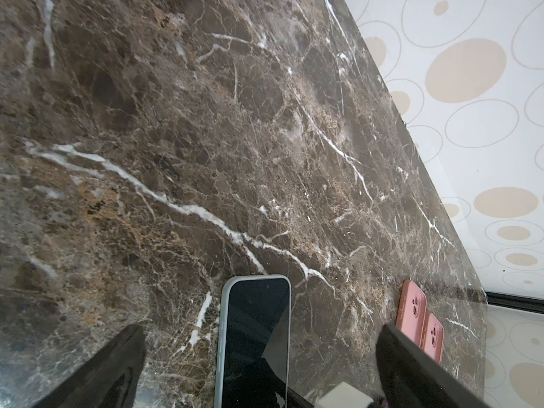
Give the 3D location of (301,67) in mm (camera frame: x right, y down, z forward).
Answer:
(36, -160, 298)

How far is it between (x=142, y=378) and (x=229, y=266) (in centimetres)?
9.5

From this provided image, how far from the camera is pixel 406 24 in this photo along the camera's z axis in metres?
0.406

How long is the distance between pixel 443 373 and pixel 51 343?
19.3 cm

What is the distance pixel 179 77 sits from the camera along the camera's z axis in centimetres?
19.5

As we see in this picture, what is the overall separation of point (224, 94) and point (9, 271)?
195 mm

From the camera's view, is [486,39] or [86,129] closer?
[86,129]

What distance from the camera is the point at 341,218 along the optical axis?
32.4 centimetres

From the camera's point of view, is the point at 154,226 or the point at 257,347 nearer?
the point at 154,226

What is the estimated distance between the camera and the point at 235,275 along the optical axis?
8.39 inches

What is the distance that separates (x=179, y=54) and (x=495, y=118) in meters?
0.558

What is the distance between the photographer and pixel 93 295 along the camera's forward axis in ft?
0.477

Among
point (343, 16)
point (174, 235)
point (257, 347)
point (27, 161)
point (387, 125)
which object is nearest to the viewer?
point (27, 161)

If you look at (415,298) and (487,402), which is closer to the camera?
(415,298)

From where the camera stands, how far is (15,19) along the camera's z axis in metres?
0.133

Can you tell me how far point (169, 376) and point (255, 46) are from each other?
29.6 cm

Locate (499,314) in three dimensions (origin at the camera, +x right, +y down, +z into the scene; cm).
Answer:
(74.5, 34.0, 81.2)

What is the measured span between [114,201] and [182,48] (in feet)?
0.444

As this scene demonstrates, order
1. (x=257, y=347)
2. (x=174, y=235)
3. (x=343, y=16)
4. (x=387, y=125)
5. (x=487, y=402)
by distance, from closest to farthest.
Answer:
(x=174, y=235), (x=257, y=347), (x=343, y=16), (x=387, y=125), (x=487, y=402)

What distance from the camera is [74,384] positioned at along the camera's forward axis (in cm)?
6.0

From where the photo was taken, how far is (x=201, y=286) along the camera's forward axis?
192mm

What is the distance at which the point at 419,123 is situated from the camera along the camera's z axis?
52.2 cm

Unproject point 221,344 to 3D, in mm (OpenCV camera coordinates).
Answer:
(-42, 107, 189)
